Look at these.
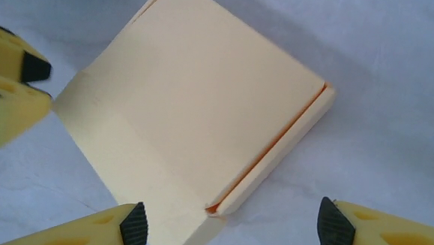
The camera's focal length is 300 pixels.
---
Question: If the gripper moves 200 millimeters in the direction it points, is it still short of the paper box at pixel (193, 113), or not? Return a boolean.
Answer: False

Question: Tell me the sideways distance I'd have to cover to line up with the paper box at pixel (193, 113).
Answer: 23 millimeters left

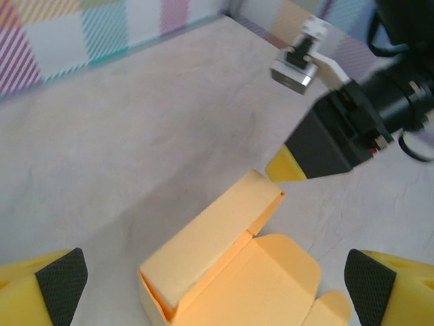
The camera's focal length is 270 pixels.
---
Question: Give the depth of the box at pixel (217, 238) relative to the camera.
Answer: 222 millimeters

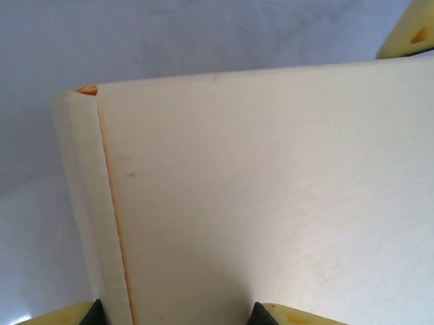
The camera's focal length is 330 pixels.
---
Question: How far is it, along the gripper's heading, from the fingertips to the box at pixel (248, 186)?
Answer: 15 millimeters

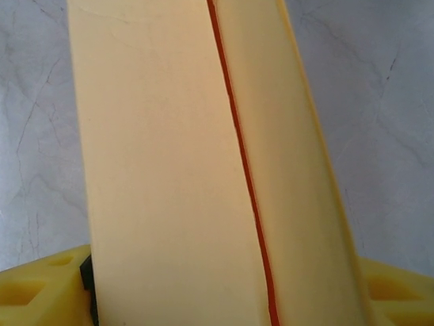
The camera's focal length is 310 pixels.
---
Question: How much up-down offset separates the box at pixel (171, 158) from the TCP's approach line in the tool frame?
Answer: 35 millimeters up

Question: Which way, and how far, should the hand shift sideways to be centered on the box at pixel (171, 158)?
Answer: 6 millimeters left

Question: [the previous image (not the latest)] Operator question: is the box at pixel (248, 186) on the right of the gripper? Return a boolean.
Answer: True

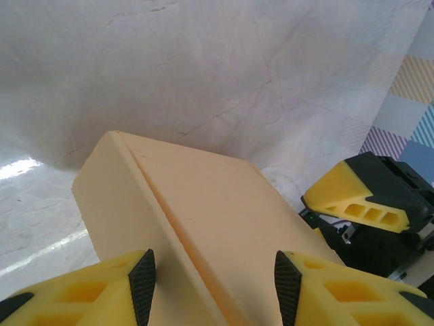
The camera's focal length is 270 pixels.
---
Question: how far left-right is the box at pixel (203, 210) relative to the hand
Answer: 5 millimeters left

